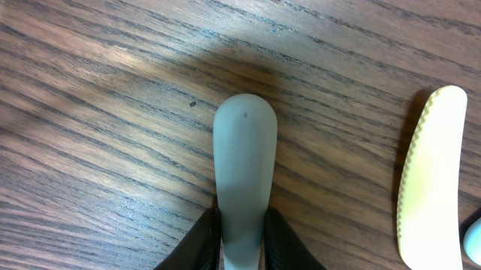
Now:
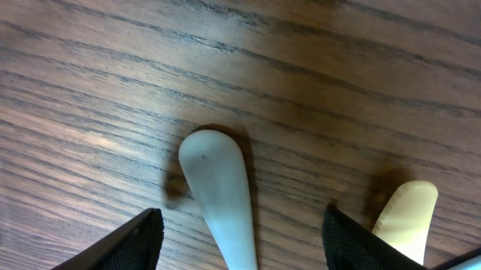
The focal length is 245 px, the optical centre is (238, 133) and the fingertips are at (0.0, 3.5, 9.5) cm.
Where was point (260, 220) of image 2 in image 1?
[286, 161]
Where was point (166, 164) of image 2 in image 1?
[191, 87]
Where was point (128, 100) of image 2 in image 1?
[166, 9]
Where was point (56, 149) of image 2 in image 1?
[68, 68]
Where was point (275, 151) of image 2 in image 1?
[307, 70]
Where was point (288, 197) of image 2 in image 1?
[318, 128]
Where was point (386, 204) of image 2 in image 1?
[416, 126]
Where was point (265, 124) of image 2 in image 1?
[299, 38]
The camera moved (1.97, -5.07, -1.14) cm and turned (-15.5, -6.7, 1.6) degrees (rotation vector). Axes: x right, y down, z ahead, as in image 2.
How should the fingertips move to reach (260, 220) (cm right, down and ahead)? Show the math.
Same point in image 1: (286, 161)
Lens distortion: small
Without the rotation = (286, 161) rotated by (15.5, 6.7, -1.6) degrees = (317, 92)
Shift in y = 92 - 220 = -128 px
Pixels from centre = 92 - 133 = -41 px
Depth = (focal length * move down - pixels from centre * move ahead) / shift = (245 * (-5.07) - (-41) * (-1.14)) / (-128) = (-1242.15 - 46.74) / (-128) = -1288.89 / (-128) = 10.1 cm
Right of the camera = (x - centre x) * depth / focal length = (260 - 238) * 10.1 / 245 = 0.9 cm
Down from the camera = (y - centre y) * depth / focal length = (220 - 133) * 10.1 / 245 = 3.6 cm
From the fingertips = (right, down, depth) - fingertips = (0.9, 3.6, 10.1) - (0.0, 3.5, 9.5) = (0.9, 0.1, 0.6) cm
Between the fingers? maybe
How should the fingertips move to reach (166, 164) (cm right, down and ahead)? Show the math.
Same point in image 1: (191, 87)
Lens distortion: small
Without the rotation = (191, 87) rotated by (15.5, 6.7, -1.6) degrees = (215, 15)
Shift in y = 15 - 164 = -149 px
Pixels from centre = 15 - 133 = -118 px
Depth = (focal length * move down - pixels from centre * move ahead) / shift = (245 * (-5.07) - (-118) * (-1.14)) / (-149) = (-1242.15 - 134.52) / (-149) = -1376.67 / (-149) = 9.2 cm
Right of the camera = (x - centre x) * depth / focal length = (166 - 238) * 9.2 / 245 = -2.7 cm
Down from the camera = (y - centre y) * depth / focal length = (164 - 133) * 9.2 / 245 = 1.2 cm
From the fingertips = (right, down, depth) - fingertips = (-2.7, 1.2, 9.2) - (0.0, 3.5, 9.5) = (-2.7, -2.3, -0.3) cm
Between the fingers? no
